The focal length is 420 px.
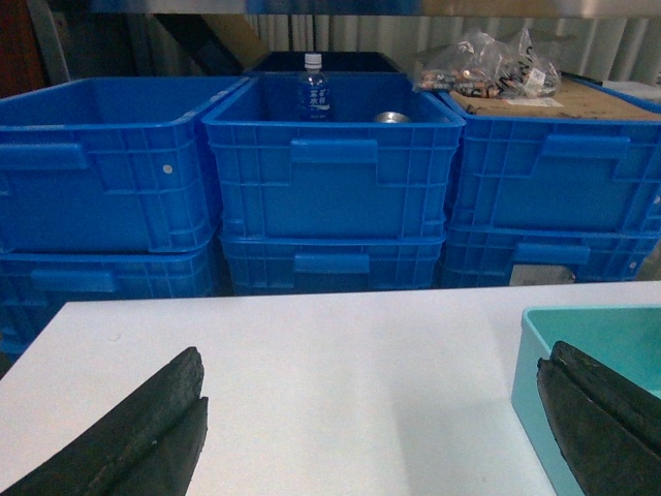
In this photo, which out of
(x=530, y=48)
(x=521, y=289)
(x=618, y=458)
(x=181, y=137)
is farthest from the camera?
(x=530, y=48)

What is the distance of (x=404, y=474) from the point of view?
339 millimetres

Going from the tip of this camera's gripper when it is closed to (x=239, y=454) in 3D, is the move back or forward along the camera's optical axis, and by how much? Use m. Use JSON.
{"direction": "forward", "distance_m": 0.255}

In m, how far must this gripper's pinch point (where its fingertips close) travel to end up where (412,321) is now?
0.41

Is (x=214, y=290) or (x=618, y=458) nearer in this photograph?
(x=618, y=458)

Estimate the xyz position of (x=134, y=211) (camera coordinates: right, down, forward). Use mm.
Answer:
(-244, -56, 497)

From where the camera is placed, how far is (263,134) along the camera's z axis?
493 millimetres

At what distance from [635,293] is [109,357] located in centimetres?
65.7

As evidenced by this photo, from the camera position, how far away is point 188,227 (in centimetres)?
51.4

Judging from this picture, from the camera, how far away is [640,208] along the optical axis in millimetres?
586

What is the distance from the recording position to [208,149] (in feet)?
1.75

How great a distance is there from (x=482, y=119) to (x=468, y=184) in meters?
0.09

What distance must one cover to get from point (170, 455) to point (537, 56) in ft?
2.80

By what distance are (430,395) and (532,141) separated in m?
0.35

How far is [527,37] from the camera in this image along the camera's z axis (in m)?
0.73

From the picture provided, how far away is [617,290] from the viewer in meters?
0.57

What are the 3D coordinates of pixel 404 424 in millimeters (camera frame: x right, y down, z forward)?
(59, 152, 381)

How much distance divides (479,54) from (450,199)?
11.52 inches

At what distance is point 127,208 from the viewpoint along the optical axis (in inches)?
19.48

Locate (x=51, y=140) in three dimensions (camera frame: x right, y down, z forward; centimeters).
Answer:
(-31.1, -12.8, 44.9)

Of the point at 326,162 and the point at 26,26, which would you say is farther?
the point at 26,26

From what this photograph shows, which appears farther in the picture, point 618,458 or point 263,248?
point 263,248

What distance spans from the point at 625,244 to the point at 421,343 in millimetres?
371

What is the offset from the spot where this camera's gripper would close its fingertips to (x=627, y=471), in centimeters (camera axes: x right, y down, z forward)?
(4.5, 1.7, -2.2)

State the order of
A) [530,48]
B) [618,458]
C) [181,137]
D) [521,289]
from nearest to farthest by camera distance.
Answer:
[618,458] → [181,137] → [521,289] → [530,48]

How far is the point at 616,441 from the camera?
0.08 m

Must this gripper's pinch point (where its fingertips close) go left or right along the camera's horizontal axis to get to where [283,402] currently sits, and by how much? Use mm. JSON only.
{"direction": "left", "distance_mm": 63}
